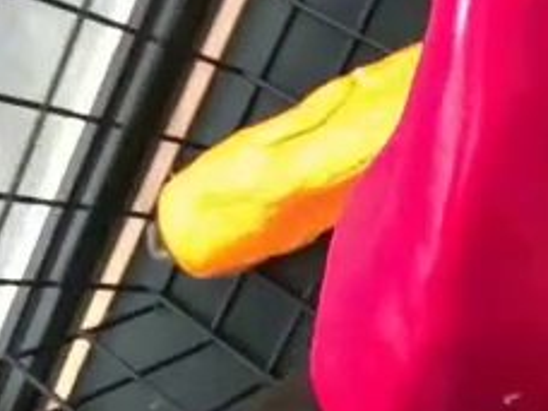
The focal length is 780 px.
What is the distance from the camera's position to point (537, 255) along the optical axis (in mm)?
67

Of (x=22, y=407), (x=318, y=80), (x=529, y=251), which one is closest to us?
(x=529, y=251)

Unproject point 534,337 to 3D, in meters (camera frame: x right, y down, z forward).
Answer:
(0.025, 0.013, 0.071)

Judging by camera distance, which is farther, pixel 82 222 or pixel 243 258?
pixel 82 222

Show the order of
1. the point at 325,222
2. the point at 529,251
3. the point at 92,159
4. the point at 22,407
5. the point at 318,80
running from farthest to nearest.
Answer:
the point at 22,407, the point at 92,159, the point at 318,80, the point at 325,222, the point at 529,251

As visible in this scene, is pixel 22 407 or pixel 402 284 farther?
pixel 22 407

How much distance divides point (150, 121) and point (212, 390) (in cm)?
9.6

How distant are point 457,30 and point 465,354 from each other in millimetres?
30

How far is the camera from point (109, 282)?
0.29 metres

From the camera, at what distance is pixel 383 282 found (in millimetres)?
72

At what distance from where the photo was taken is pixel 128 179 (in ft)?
0.93

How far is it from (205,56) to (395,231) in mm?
204

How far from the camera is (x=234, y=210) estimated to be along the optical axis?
0.23m

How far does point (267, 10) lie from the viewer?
26.5 centimetres

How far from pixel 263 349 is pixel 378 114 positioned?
98 millimetres

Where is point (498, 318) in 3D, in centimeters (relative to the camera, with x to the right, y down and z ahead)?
(2.1, 1.0, 6.9)

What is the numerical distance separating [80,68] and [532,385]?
24.1 centimetres

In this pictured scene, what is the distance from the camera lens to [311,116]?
220 mm

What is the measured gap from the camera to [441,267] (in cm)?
6.7

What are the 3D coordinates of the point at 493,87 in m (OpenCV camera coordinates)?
(0.017, -0.009, 0.061)

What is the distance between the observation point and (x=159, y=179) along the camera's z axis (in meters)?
0.28

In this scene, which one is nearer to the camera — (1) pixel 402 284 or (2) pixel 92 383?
(1) pixel 402 284
